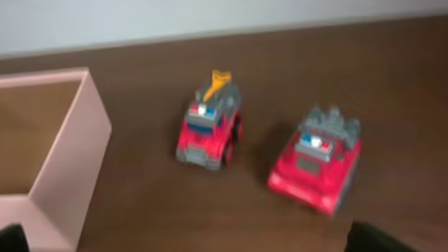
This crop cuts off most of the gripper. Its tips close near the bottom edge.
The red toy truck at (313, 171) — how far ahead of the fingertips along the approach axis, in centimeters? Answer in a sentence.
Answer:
The forward distance from the fingertips along the gripper's axis to the red toy truck at (313, 171) is 16.8 cm.
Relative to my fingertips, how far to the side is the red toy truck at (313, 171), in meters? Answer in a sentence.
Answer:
Lining my fingers up with the red toy truck at (313, 171) takes a sideways move of 0.120 m to the right.
